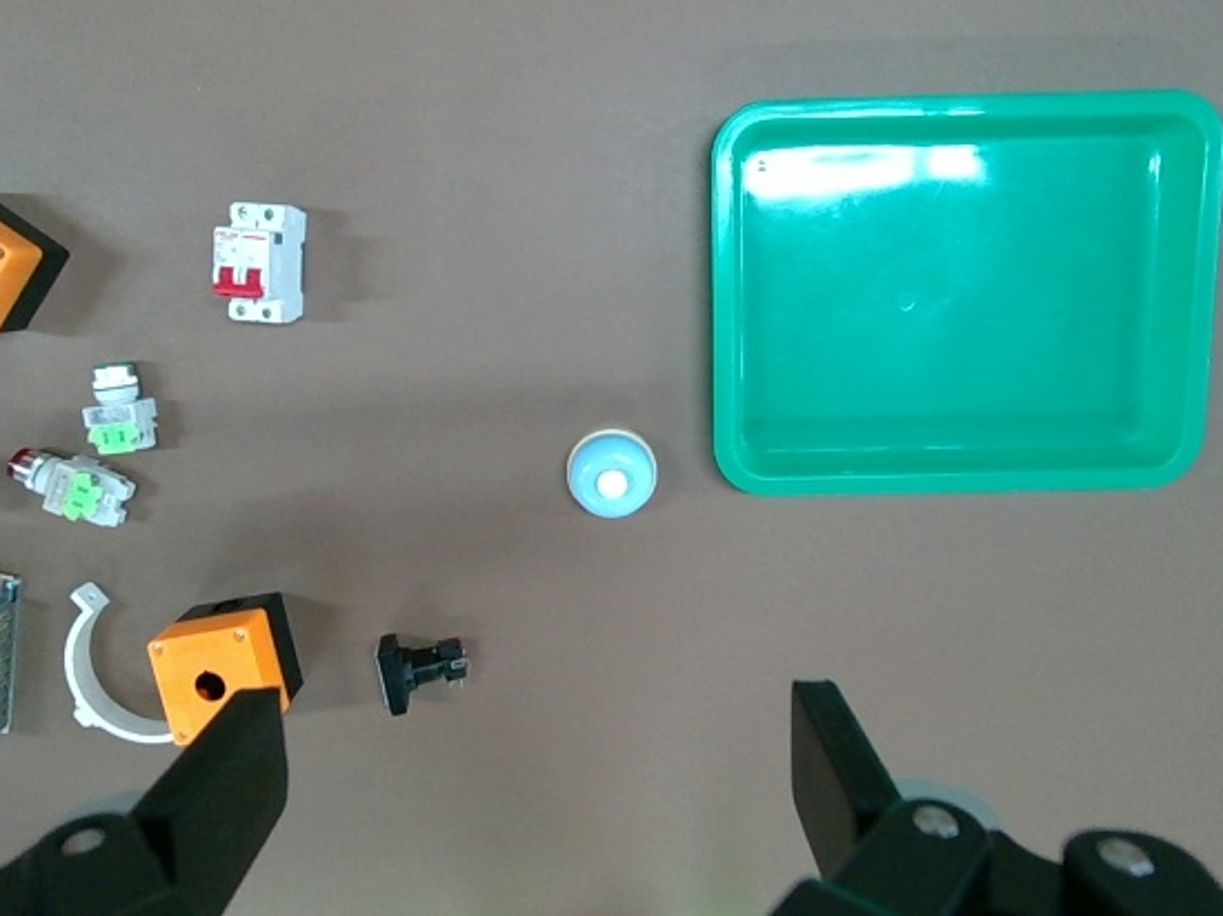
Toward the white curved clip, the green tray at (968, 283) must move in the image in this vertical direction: down.
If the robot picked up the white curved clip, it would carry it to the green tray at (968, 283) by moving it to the right in the frame.
